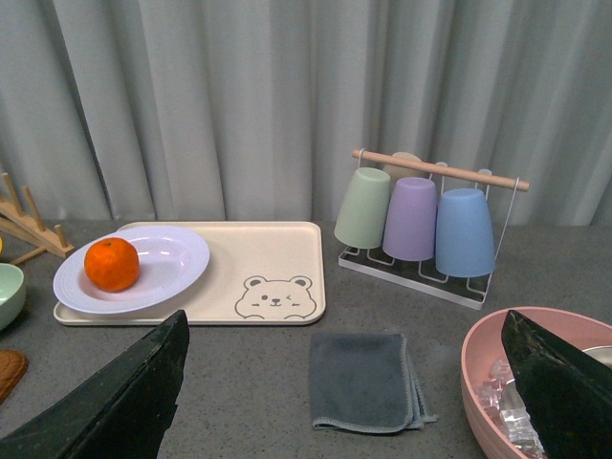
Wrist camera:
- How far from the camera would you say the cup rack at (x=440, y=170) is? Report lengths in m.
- 0.539m
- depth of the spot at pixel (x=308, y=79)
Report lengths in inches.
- 25.5in
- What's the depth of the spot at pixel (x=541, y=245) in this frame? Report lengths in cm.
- 70.1cm
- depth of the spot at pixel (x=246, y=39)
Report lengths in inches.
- 23.5in
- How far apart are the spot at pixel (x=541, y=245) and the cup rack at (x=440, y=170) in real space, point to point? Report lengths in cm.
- 31.5cm
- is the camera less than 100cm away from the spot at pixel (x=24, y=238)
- yes
